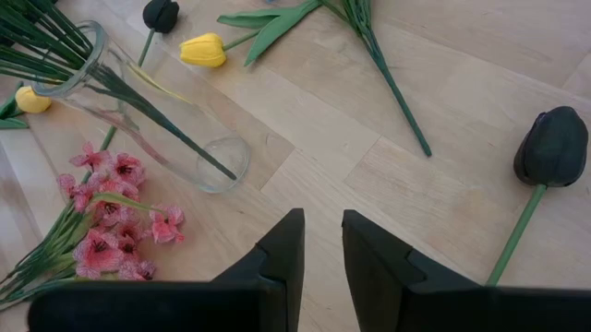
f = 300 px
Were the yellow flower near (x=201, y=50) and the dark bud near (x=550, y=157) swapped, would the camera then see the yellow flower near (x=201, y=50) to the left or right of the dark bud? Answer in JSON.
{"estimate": "right"}
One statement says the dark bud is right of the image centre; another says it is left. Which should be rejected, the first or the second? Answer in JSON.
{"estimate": "the second"}
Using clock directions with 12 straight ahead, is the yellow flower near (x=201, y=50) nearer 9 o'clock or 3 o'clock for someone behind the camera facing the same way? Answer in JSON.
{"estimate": "9 o'clock"}
